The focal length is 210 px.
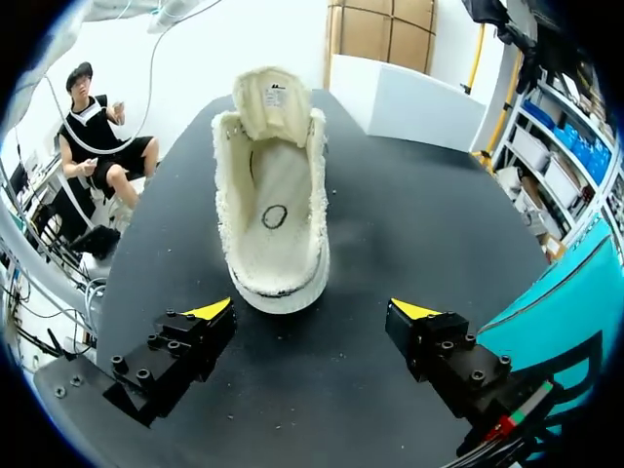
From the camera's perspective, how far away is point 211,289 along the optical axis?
0.15 metres

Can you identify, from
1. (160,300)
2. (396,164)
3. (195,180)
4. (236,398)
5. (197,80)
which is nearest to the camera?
(236,398)

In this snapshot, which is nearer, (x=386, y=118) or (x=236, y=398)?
(x=236, y=398)

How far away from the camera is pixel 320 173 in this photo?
0.14 meters

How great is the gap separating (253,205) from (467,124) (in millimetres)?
474

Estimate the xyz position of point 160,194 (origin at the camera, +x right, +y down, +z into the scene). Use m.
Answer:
(-0.209, -0.050, 0.224)

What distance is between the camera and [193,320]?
0.232ft

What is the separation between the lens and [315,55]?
104.1 cm

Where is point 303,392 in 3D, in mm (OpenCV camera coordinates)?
(-6, 112, 110)

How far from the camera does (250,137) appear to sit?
0.19 m

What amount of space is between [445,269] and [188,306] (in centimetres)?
24.3

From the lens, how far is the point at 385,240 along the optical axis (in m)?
0.20

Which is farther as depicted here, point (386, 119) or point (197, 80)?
point (197, 80)

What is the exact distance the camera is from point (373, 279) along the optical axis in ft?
0.55

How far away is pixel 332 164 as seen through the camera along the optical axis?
0.27 m

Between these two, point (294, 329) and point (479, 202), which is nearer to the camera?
point (294, 329)

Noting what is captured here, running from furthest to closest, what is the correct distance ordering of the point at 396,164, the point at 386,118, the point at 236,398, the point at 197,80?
the point at 197,80
the point at 386,118
the point at 396,164
the point at 236,398

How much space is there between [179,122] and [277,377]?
182.3 cm

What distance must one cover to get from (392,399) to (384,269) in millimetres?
114

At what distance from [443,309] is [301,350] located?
129 millimetres

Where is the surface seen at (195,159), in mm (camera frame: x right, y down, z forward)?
(-186, -114, 276)

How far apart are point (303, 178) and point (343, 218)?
5.8 cm

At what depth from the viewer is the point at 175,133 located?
1304 millimetres
